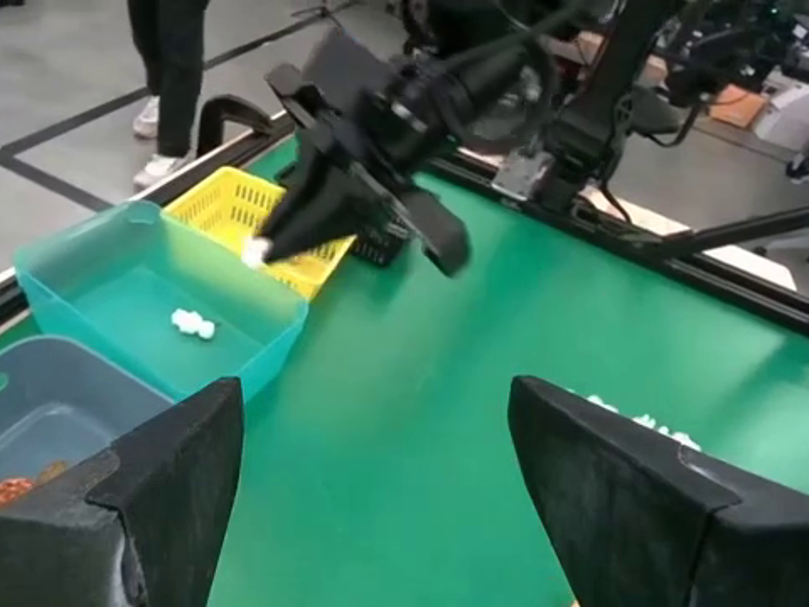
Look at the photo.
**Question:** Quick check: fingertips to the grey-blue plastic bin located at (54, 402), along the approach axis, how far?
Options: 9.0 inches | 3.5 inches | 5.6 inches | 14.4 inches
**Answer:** 9.0 inches

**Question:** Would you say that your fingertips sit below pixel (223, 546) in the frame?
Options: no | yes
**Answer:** no

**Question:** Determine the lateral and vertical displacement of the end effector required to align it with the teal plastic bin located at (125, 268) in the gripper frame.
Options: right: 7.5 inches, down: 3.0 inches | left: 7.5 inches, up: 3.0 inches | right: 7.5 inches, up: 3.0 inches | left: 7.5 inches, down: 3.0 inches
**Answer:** left: 7.5 inches, down: 3.0 inches

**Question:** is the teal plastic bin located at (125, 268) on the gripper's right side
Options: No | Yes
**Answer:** No

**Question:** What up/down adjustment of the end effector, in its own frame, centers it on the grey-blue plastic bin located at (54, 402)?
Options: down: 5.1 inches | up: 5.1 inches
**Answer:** down: 5.1 inches

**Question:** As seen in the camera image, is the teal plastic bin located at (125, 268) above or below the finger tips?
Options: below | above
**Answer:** above

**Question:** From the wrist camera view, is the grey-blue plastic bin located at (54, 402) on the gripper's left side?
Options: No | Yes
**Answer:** Yes

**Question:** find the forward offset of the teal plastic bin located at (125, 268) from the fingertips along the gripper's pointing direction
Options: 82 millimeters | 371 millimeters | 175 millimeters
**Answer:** 371 millimeters

